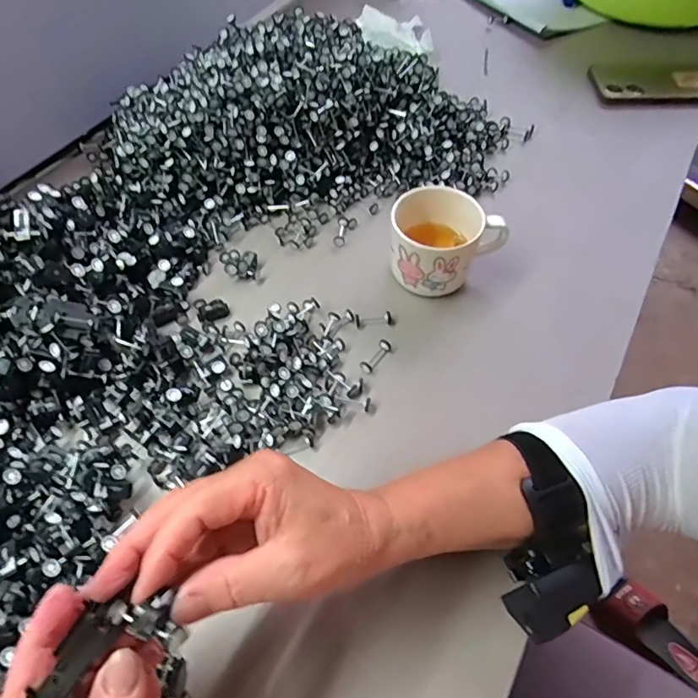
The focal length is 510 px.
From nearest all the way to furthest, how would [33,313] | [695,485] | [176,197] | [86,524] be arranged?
1. [695,485]
2. [86,524]
3. [33,313]
4. [176,197]

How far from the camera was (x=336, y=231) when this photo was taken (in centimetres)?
48.8

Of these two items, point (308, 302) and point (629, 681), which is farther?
point (629, 681)

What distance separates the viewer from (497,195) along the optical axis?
521 millimetres

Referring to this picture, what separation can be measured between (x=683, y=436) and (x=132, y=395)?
1.214ft

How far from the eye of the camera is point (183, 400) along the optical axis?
1.232 feet

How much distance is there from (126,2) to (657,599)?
59.73 inches

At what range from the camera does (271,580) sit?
0.747ft

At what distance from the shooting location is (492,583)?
308 millimetres

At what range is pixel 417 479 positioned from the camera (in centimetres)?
29.3

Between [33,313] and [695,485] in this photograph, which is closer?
[695,485]

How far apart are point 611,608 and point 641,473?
761 millimetres

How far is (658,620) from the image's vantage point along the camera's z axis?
2.961 ft

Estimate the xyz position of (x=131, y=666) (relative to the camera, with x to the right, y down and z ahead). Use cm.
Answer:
(-8.9, 13.0, 21.0)

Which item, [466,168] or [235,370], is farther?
[466,168]

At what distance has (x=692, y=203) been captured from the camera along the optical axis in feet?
5.002

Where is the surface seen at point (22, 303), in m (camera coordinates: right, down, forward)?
(-0.235, -0.033, 0.371)

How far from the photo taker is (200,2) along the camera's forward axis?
3.216ft

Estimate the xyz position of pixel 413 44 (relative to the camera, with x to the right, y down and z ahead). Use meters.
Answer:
(0.080, -0.375, 0.634)

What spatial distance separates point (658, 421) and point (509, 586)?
133mm

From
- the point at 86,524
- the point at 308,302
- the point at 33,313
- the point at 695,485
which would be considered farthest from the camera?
the point at 308,302

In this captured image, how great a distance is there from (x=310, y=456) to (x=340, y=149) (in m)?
0.300

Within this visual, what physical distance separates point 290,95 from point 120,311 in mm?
260
